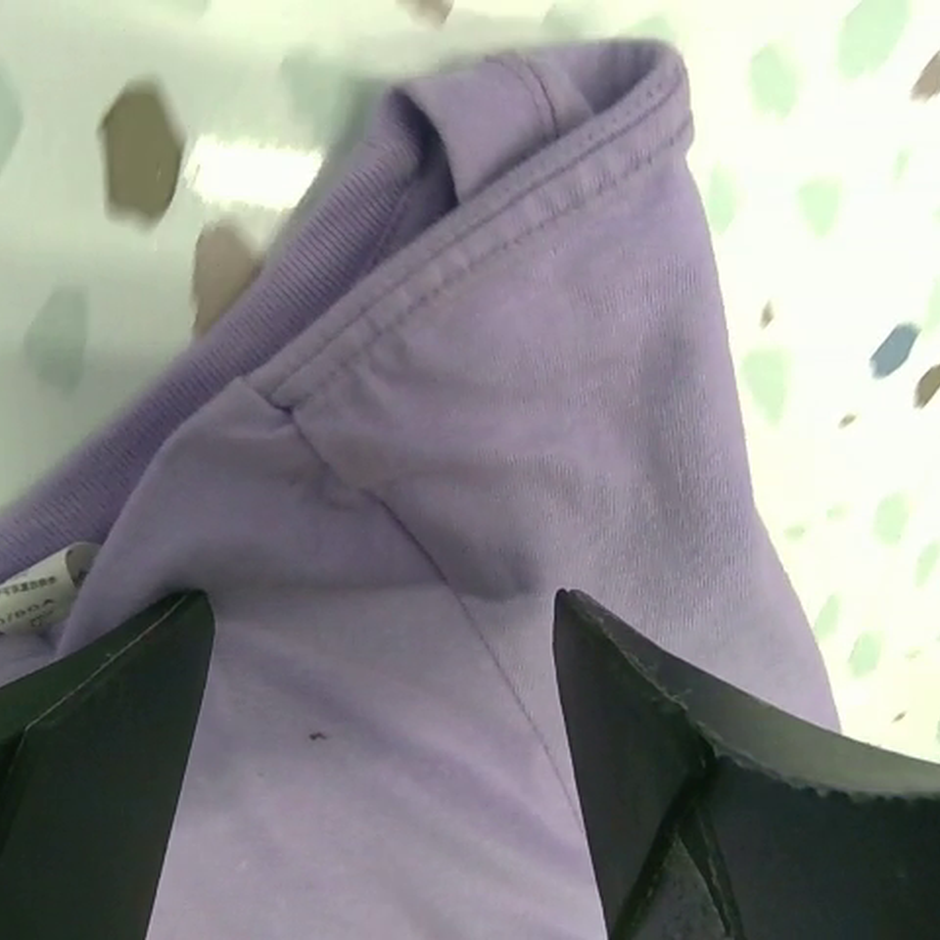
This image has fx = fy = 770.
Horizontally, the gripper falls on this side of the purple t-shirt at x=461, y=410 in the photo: left
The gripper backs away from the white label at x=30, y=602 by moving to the right.
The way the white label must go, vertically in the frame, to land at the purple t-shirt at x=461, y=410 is up.
